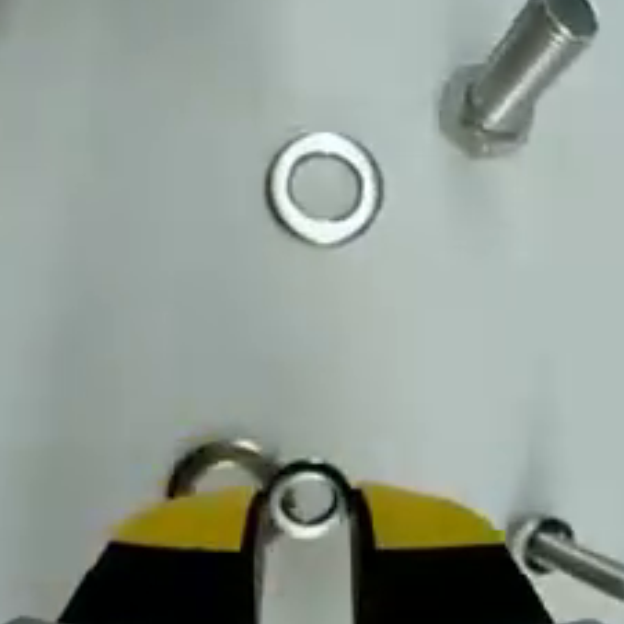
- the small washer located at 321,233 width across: 0.034 m
